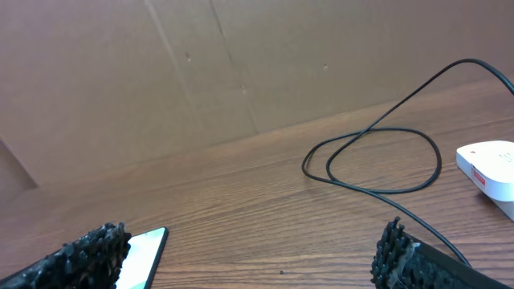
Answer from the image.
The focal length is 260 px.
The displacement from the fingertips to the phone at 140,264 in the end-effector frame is 16.5 centimeters to the left, 24.0 centimeters down and 19.1 centimeters forward.
